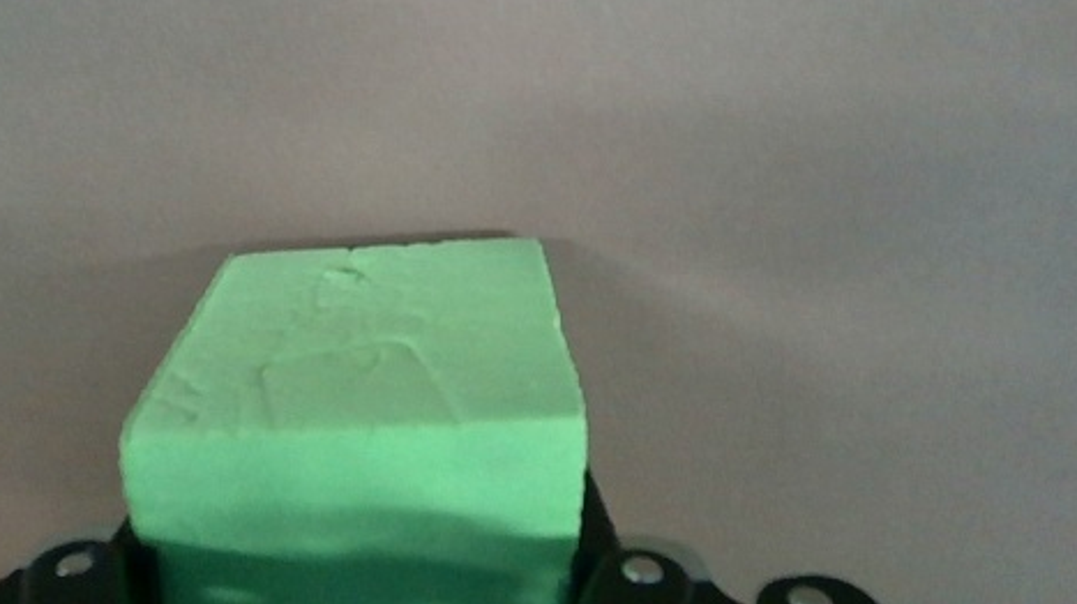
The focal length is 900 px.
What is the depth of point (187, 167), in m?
0.171
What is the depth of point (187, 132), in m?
0.169
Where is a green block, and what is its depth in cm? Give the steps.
Location: (351, 446)
Endpoints: (123, 478), (582, 478)
Size in the image = 582 - 123 = 459 px
Real size ≈ 5.9 cm
Depth = focal length * real size / size in the image = 900 * 5.9 / 459 = 11.6 cm
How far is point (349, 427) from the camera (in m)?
0.112
